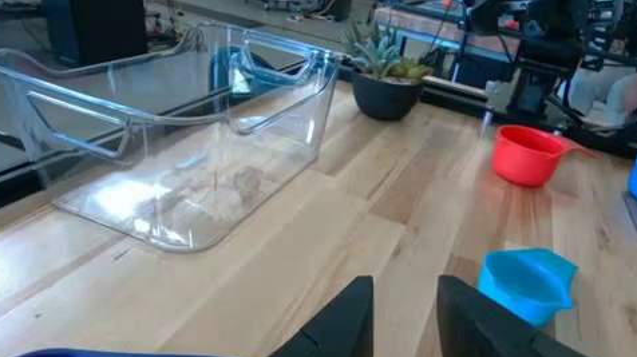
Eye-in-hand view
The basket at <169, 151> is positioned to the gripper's left.
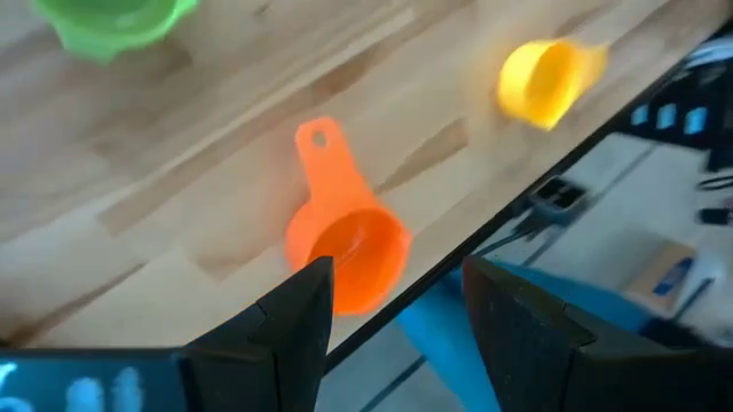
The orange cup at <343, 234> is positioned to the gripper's left.
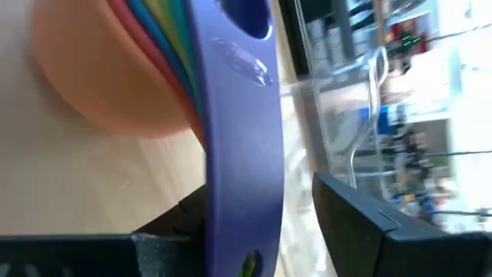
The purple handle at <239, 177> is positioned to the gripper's left.
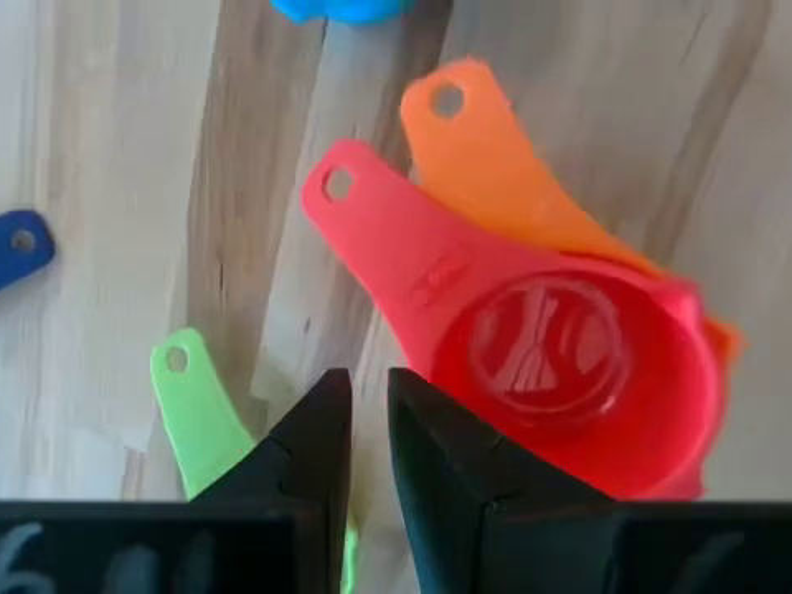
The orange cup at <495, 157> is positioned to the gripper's right.
